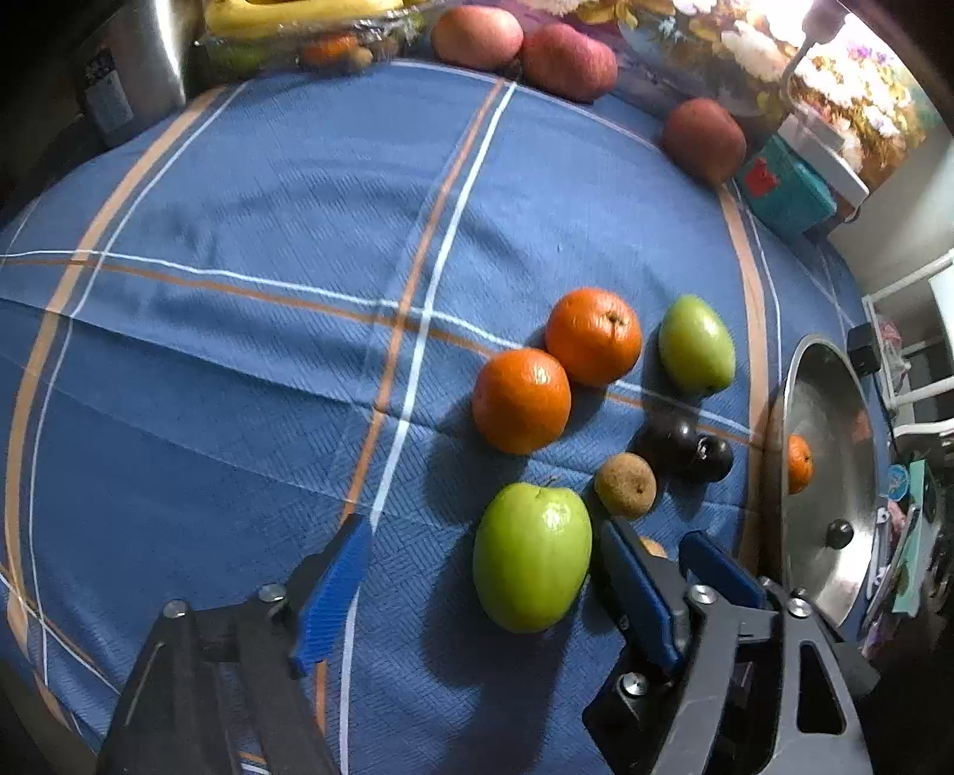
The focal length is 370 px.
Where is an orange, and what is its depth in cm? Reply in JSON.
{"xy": [522, 391], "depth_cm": 11.2}
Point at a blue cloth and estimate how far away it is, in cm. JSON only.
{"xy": [316, 254], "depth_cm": 13.4}
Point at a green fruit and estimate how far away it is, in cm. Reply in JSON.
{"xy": [535, 536], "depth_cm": 10.3}
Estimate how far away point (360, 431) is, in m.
0.126
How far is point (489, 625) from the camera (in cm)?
12.4
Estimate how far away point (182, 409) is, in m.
0.109
